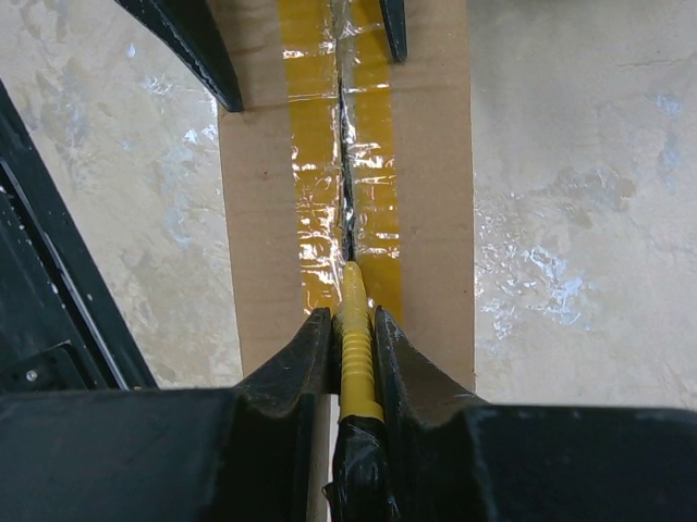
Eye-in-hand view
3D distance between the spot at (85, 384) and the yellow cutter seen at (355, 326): 34.0cm
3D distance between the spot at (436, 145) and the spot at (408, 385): 12.9cm
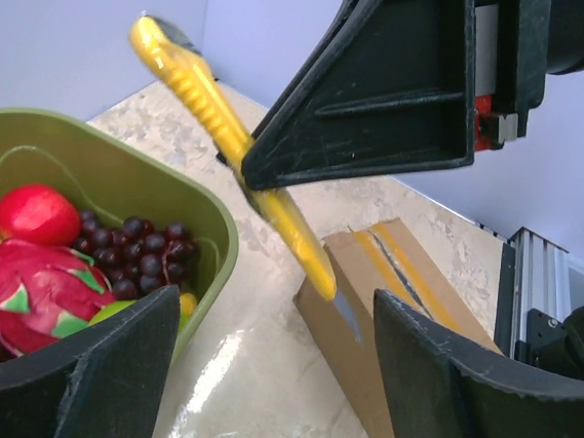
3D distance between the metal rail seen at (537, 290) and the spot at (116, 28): 79.1cm
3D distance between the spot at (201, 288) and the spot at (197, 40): 58.6cm
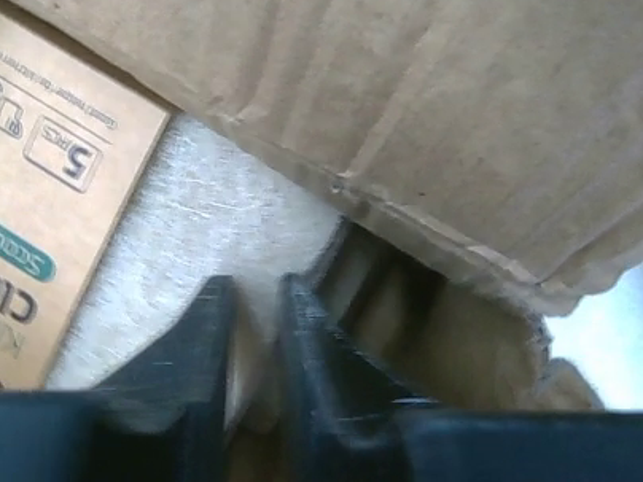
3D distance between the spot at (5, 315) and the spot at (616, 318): 20.5cm
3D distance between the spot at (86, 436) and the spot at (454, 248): 8.5cm
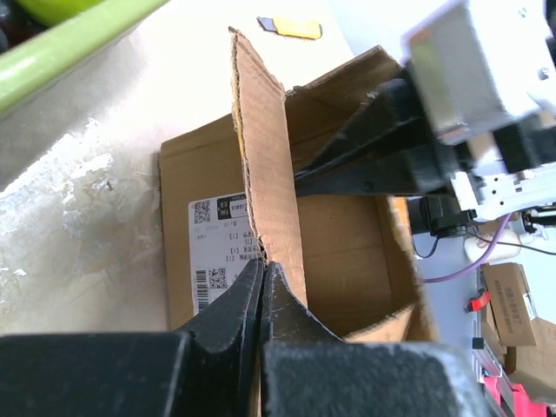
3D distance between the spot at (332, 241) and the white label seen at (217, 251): 9.9cm
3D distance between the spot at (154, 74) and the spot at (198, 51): 7.1cm
